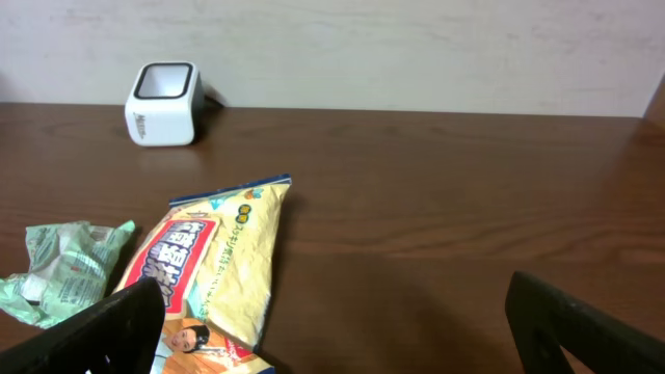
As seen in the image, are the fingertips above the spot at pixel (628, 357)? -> Yes.
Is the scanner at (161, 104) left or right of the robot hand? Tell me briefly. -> For the scanner at (161, 104), it's left.
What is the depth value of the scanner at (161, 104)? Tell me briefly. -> 43.7 cm from the camera.
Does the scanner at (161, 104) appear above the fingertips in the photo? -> Yes.
